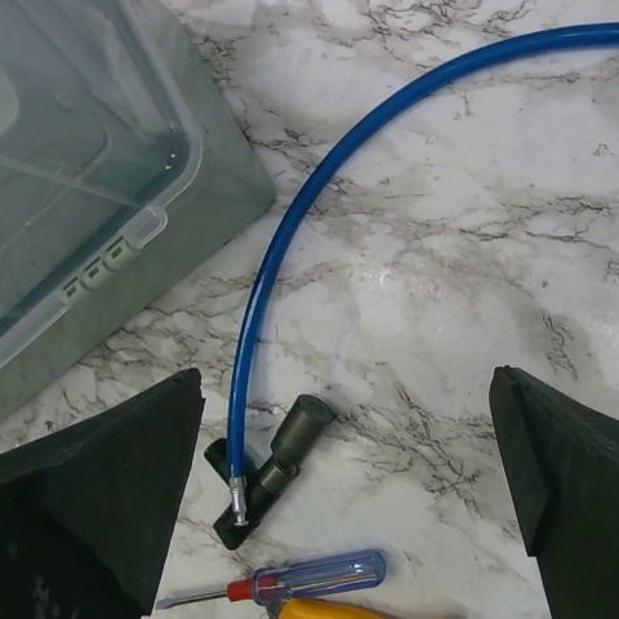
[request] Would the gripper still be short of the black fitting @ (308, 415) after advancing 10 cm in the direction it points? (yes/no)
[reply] No
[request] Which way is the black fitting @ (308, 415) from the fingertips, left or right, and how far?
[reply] 0.032 m to the left
